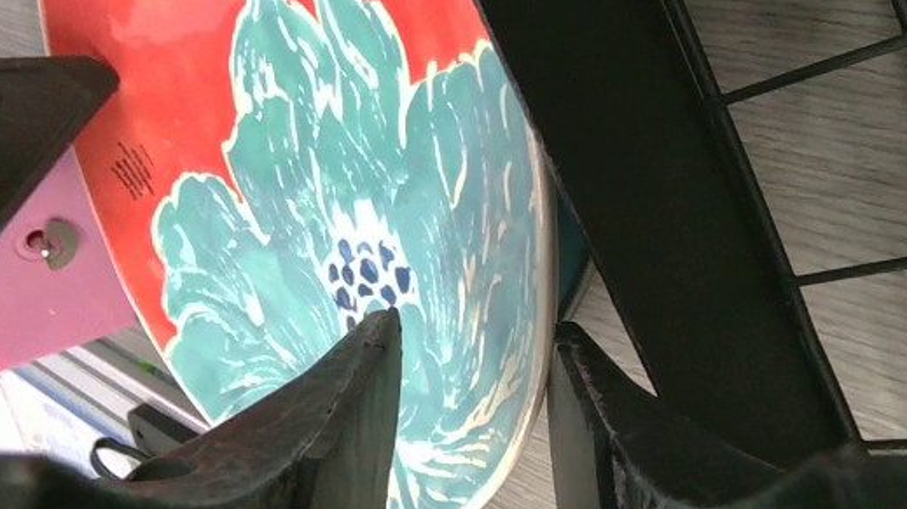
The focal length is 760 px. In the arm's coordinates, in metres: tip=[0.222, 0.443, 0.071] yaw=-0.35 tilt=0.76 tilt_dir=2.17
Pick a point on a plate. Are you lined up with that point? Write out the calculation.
Plate: pixel (308, 149)
Going straight down, the gripper lands at: (482, 328)
Offset right in the image ≈ -0.082 m
Offset up in the image ≈ 0.013 m
Image right, in the arm's axes = (cos(yaw), sin(yaw)) = (cos(-0.35), sin(-0.35)) = (0.939, -0.343)
Image up, in the arm's axes = (-sin(yaw), cos(yaw)) = (0.343, 0.939)
Move = offset right × image right + offset up × image up = -0.082 × (0.939, -0.343) + 0.013 × (0.343, 0.939) = (-0.073, 0.040) m
Goal = tip + move = (0.222, 0.443) + (-0.073, 0.040) = (0.149, 0.483) m
Distance to move = √((-0.073)² + 0.040²) = 0.083 m
Lined up (within 0.02 m)? 0.083 ≥ 0.02, so no
